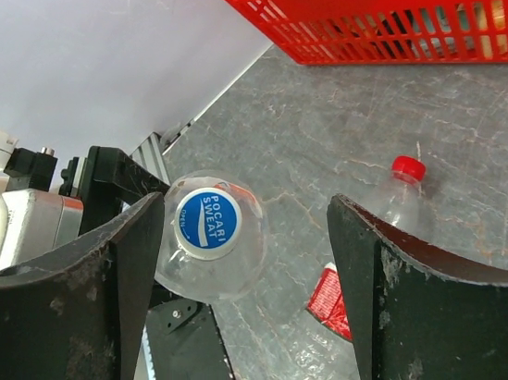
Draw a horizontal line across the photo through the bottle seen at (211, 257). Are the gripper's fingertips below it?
No
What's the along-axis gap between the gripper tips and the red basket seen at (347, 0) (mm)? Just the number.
287
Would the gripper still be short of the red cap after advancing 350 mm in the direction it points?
No
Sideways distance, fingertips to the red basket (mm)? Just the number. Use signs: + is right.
108
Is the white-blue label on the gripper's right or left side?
left
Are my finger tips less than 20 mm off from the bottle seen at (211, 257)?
No
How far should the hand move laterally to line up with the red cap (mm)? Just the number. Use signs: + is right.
159
